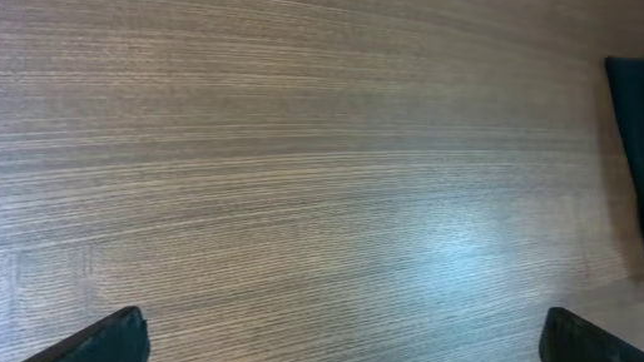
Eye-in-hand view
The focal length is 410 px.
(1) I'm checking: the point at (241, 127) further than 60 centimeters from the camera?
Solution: nope
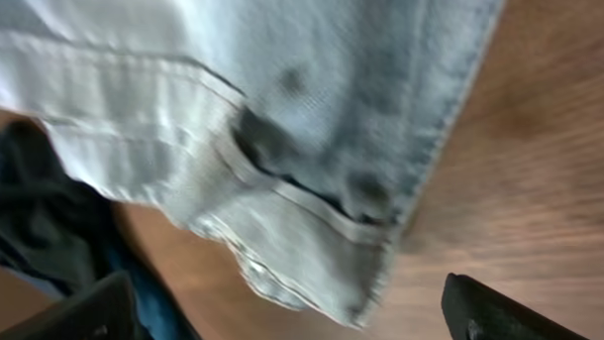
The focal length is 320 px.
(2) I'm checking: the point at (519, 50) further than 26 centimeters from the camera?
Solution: nope
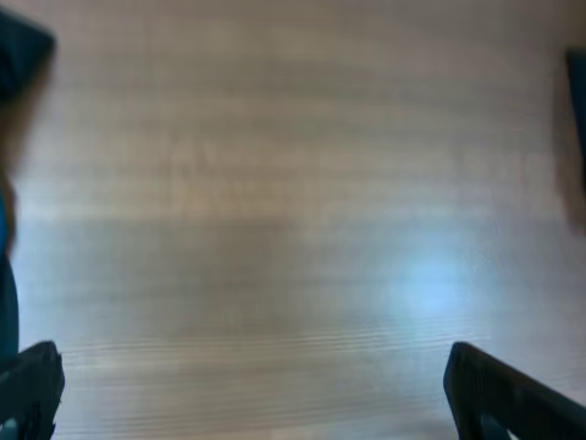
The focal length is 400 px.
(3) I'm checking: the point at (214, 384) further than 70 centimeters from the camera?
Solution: nope
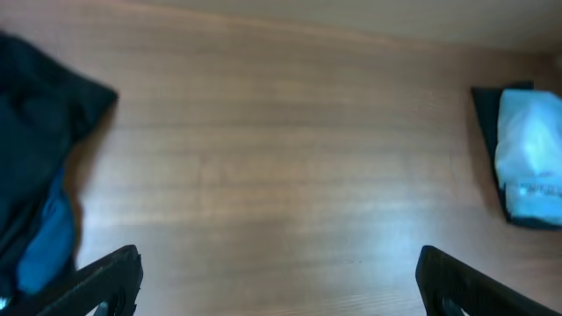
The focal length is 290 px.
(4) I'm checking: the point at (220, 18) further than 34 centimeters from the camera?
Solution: yep
